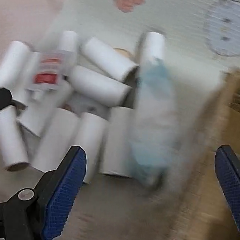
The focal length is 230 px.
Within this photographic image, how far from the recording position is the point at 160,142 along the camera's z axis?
28.6cm

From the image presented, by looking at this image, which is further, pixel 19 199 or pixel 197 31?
pixel 197 31

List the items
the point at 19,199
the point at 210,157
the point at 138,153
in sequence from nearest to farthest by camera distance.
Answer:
the point at 19,199 → the point at 210,157 → the point at 138,153

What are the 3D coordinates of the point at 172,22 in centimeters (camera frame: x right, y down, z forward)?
(9.2, -17.4, 37.4)

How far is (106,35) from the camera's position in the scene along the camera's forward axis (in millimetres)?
433

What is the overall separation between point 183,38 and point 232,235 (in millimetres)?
355

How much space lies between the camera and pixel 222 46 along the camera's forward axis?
37.8cm

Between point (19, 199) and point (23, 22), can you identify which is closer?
point (19, 199)

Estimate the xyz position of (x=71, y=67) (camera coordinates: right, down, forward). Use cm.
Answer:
(-8.3, -8.5, 36.9)

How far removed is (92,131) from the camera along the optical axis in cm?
33.4

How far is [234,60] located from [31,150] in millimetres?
404

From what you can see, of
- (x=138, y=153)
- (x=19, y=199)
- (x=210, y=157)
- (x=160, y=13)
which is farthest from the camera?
(x=160, y=13)

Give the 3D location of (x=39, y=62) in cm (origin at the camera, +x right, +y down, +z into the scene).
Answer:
(-13.9, -9.3, 36.2)

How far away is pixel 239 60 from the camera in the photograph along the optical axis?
0.384 meters

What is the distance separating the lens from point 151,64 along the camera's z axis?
36.7 centimetres

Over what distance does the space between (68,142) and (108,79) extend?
0.120m

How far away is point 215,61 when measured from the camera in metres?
0.416

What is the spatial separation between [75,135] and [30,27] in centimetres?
26.4

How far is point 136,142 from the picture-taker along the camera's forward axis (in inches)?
11.34

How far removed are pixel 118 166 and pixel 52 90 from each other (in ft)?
0.519

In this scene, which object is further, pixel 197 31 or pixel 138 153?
pixel 197 31

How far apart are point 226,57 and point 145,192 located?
0.961ft

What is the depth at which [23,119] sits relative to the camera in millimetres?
341
